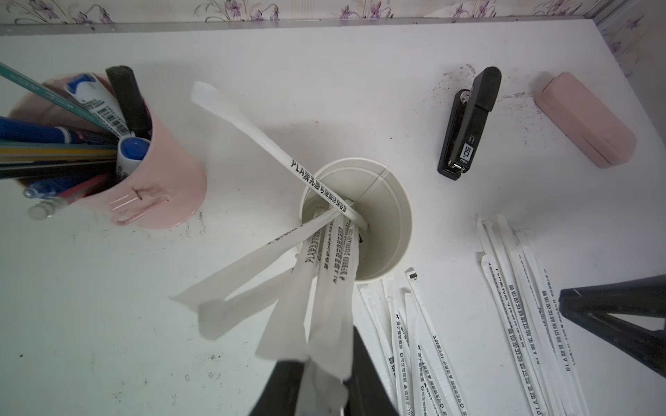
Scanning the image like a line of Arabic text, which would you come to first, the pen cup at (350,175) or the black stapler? The black stapler.
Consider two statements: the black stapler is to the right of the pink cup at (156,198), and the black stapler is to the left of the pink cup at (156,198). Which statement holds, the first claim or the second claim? The first claim.
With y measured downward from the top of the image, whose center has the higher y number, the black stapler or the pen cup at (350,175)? The pen cup.
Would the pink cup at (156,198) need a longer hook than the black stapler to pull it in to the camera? No.
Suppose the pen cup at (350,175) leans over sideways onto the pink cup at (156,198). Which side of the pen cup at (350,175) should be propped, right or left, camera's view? Left.
